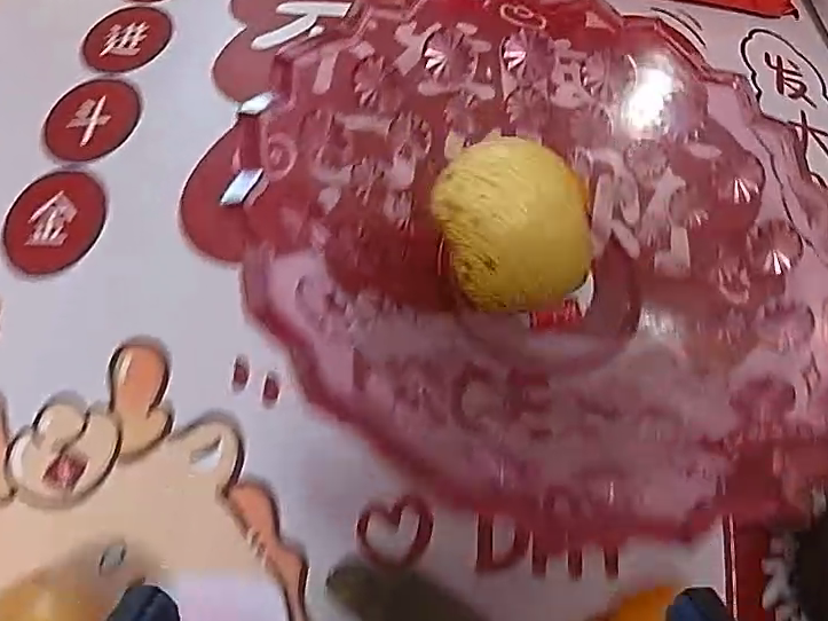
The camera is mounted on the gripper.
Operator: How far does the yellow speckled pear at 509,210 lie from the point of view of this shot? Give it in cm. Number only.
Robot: 25.4
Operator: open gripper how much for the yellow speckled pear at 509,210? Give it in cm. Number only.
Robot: 5.8
